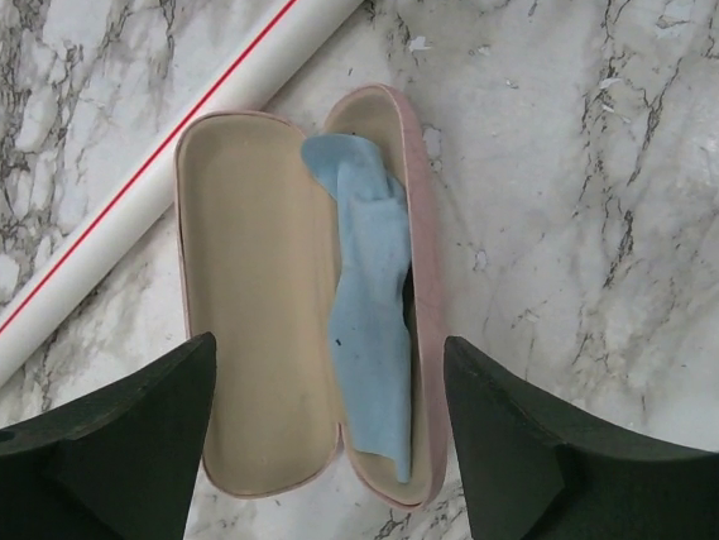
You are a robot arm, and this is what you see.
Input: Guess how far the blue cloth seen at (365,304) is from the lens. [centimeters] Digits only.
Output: 19.5
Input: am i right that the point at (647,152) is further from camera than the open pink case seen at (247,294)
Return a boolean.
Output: false
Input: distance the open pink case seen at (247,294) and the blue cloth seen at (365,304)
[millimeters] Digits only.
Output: 62
